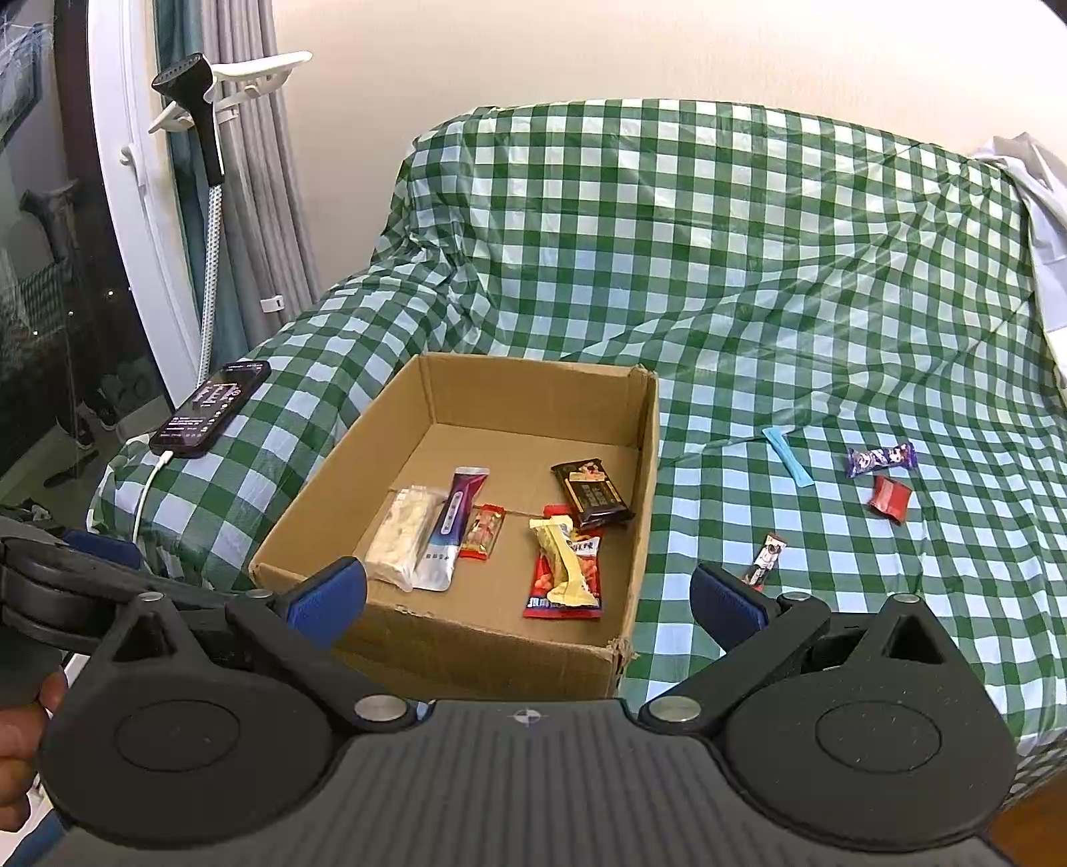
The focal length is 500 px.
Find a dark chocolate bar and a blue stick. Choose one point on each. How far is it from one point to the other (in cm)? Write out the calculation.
Dark chocolate bar: at (592, 492), depth ~ 46.9 cm
Blue stick: at (787, 452), depth ~ 55.7 cm
Offset in the image plane ~ 26.2 cm
Depth offset = 55.7 - 46.9 = 8.8 cm
Straight-line distance = sqrt(offset in the image plane**2 + depth offset**2) = sqrt(26.2**2 + 8.8**2) = 27.6 cm
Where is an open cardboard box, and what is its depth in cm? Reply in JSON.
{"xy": [467, 641], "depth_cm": 28.1}
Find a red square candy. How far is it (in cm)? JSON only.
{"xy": [891, 499], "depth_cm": 46.7}
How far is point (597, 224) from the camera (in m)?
0.712
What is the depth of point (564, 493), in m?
0.506
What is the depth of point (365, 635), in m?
0.317
